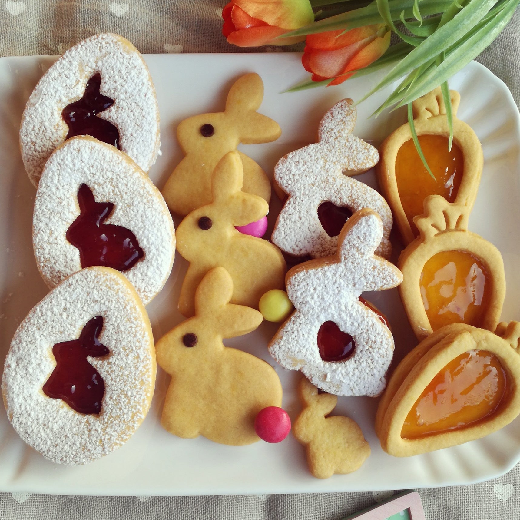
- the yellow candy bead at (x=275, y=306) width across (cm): 1.4
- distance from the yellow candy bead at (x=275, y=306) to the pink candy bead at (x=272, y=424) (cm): 4.8
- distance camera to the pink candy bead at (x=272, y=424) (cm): 29.9
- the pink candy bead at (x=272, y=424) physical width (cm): 1.5
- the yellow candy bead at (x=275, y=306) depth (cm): 30.6
